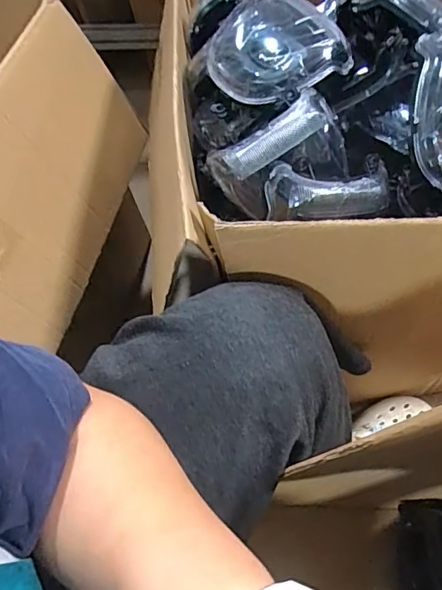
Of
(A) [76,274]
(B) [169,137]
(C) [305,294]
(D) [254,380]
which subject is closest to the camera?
(D) [254,380]

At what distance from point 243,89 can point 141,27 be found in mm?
787

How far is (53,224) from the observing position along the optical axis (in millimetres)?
613

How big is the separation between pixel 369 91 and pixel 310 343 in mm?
292

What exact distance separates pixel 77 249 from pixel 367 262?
0.38m

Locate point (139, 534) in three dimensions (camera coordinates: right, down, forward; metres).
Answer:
(-0.040, 0.122, 0.259)

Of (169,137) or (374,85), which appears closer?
(374,85)

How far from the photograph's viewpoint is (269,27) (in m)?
0.50

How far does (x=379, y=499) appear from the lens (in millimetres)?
547

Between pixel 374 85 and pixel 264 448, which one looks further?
pixel 374 85

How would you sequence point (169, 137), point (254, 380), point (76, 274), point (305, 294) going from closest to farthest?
point (254, 380) → point (305, 294) → point (76, 274) → point (169, 137)

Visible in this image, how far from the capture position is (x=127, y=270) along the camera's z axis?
2.739 feet

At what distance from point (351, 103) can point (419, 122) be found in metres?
0.12

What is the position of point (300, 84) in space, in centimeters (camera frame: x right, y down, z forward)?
(8.0, -21.0, 48.5)

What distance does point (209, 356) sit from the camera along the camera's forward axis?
390 mm

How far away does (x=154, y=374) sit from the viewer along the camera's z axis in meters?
0.40

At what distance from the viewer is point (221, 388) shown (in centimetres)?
38.6

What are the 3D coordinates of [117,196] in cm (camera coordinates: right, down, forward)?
(-13.9, -13.7, 70.7)

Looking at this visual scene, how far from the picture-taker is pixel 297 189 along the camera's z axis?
0.44 metres

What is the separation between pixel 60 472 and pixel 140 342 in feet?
0.50

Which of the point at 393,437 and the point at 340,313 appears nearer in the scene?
the point at 393,437

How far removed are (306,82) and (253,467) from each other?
0.37 m

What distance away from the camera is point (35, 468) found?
10.86 inches
